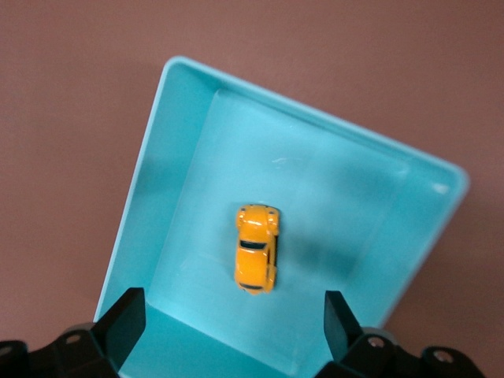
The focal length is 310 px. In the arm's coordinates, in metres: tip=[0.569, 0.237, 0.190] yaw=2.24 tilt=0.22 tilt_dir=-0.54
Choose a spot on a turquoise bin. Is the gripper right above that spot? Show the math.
Turquoise bin: at (366, 202)
Going straight down, the gripper lands at: (277, 223)
Gap right in the picture ~ 0.094 m
Gap up in the picture ~ 0.022 m
Picture right, in the arm's axes = (cos(yaw), sin(yaw)) = (cos(2.24), sin(2.24)) = (-0.620, 0.784)
Picture up, in the arm's axes = (-sin(yaw), cos(yaw)) = (-0.784, -0.620)
Move = gap right * picture right + gap up * picture up = 0.094 * (-0.620, 0.784) + 0.022 * (-0.784, -0.620) = (-0.076, 0.060) m
Target = tip + move = (0.569, 0.237) + (-0.076, 0.060) = (0.493, 0.297) m
Length of the move = sqrt((-0.076)**2 + 0.060**2) = 0.097 m
Lined up (within 0.02 m)? 0.097 >= 0.02, so no
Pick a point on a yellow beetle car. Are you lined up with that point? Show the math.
Yellow beetle car: at (256, 220)
Going straight down, the gripper lands at: (277, 223)
Gap right in the picture ~ -0.021 m
Gap up in the picture ~ 0.005 m
Picture right, in the arm's axes = (cos(yaw), sin(yaw)) = (cos(2.24), sin(2.24)) = (-0.620, 0.784)
Picture up, in the arm's axes = (-sin(yaw), cos(yaw)) = (-0.784, -0.620)
Move = gap right * picture right + gap up * picture up = -0.021 * (-0.620, 0.784) + 0.005 * (-0.784, -0.620) = (0.009, -0.020) m
Target = tip + move = (0.569, 0.237) + (0.009, -0.020) = (0.578, 0.217) m
Length of the move = sqrt(0.009**2 + (-0.020)**2) = 0.022 m
Lined up (within 0.02 m)? 0.022 >= 0.02, so no
